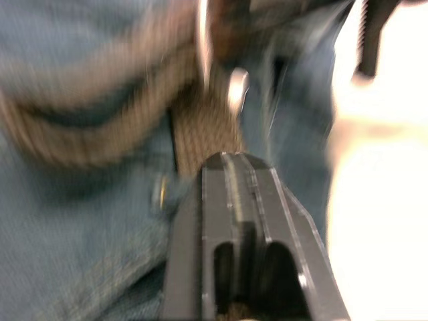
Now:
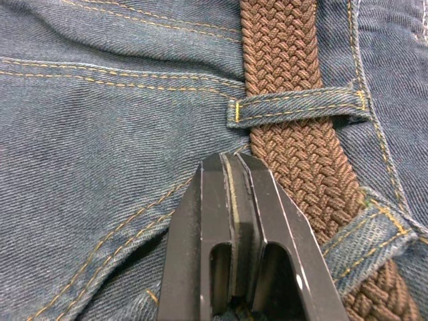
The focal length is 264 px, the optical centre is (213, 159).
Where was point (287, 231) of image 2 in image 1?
on the gripper
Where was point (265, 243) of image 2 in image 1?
on the gripper
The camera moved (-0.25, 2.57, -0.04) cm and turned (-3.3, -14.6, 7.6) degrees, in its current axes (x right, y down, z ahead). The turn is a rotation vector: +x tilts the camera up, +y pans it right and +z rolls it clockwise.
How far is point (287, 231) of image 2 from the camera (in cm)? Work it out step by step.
Same point in image 1: it moves with the camera, so can't triangulate
Depth ≈ 5.8 cm
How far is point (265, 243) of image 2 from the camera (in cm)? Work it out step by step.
Same point in image 1: it moves with the camera, so can't triangulate
Depth ≈ 5.6 cm
